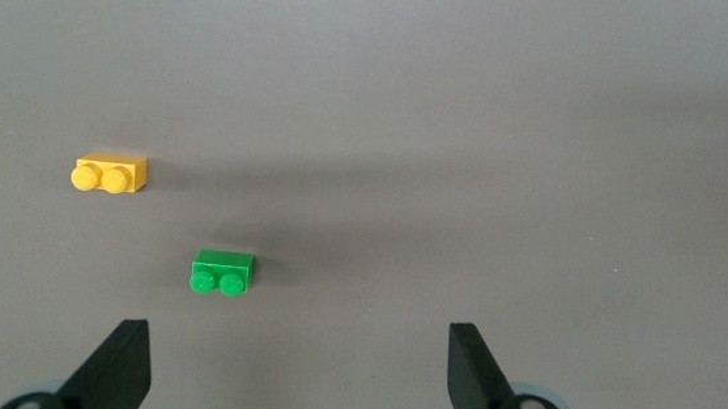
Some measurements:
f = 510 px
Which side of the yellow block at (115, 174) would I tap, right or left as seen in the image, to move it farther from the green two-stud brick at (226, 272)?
Right.
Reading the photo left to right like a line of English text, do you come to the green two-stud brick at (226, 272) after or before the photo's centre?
Before.
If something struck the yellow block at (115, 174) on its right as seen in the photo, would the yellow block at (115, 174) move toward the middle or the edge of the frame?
The edge.
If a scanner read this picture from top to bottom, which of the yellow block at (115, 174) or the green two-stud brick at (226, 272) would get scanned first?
The yellow block.
